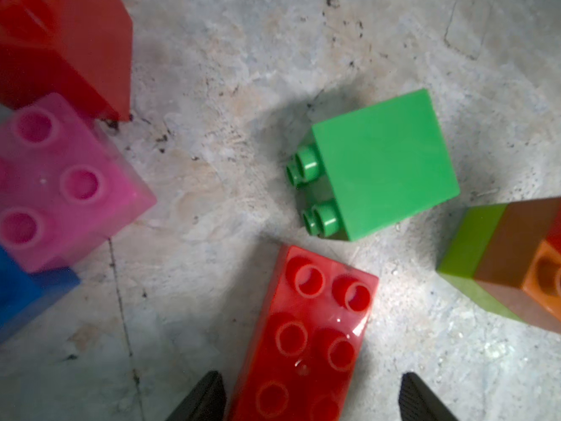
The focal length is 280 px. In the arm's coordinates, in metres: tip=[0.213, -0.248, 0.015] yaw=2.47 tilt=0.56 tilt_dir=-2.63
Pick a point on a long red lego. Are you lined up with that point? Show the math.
Long red lego: pixel (310, 327)
Going straight down, the gripper lands at: (312, 380)
Error right in the picture ≈ -0.003 m
Error up in the picture ≈ 0.020 m
Picture right, in the arm's axes = (cos(yaw), sin(yaw)) = (cos(2.47), sin(2.47)) = (-0.783, 0.622)
Picture up, in the arm's axes = (-sin(yaw), cos(yaw)) = (-0.622, -0.783)
Move = error right × picture right + error up × picture up = -0.003 × (-0.783, 0.622) + 0.020 × (-0.622, -0.783) = (-0.010, -0.018) m
Goal = tip + move = (0.213, -0.248) + (-0.010, -0.018) = (0.203, -0.266) m
Distance to move = √((-0.010)² + (-0.018)²) = 0.021 m
Lined up (within 0.02 m)? 0.021 ≥ 0.02, so no
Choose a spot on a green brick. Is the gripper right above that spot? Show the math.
Green brick: pixel (369, 169)
Going straight down, the gripper lands at: (312, 380)
Error right in the picture ≈ 0.011 m
Error up in the picture ≈ 0.063 m
Picture right, in the arm's axes = (cos(yaw), sin(yaw)) = (cos(2.47), sin(2.47)) = (-0.783, 0.622)
Picture up, in the arm's axes = (-sin(yaw), cos(yaw)) = (-0.622, -0.783)
Move = error right × picture right + error up × picture up = 0.011 × (-0.783, 0.622) + 0.063 × (-0.622, -0.783) = (-0.048, -0.042) m
Goal = tip + move = (0.213, -0.248) + (-0.048, -0.042) = (0.165, -0.290) m
Distance to move = √((-0.048)² + (-0.042)²) = 0.064 m
Lined up (within 0.02 m)? 0.064 ≥ 0.02, so no
